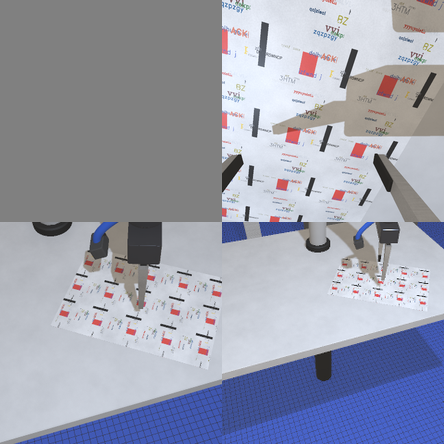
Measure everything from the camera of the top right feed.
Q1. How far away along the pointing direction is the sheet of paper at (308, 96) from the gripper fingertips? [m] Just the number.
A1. 0.033

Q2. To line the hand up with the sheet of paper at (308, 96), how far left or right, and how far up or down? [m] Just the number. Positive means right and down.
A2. [-0.002, -0.037]

